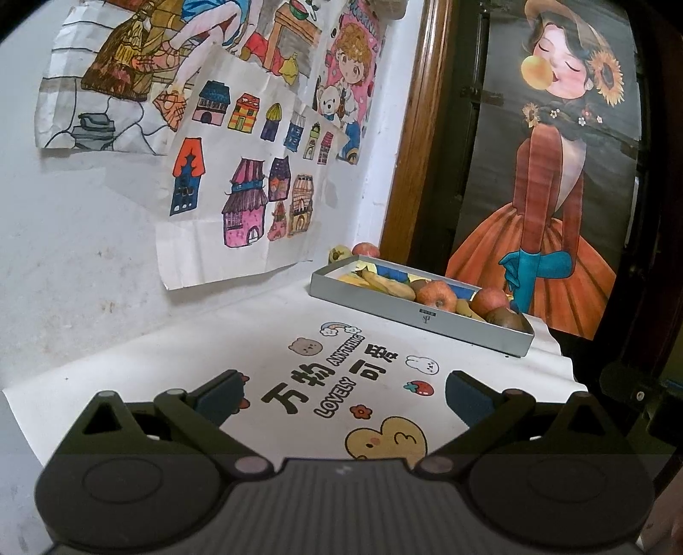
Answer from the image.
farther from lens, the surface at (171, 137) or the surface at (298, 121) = The surface at (298, 121).
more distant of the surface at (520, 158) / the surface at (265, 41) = The surface at (520, 158).
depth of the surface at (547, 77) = 66.6 centimetres.
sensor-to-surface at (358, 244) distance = 72.5 centimetres.
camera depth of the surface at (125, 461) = 4.7 centimetres.
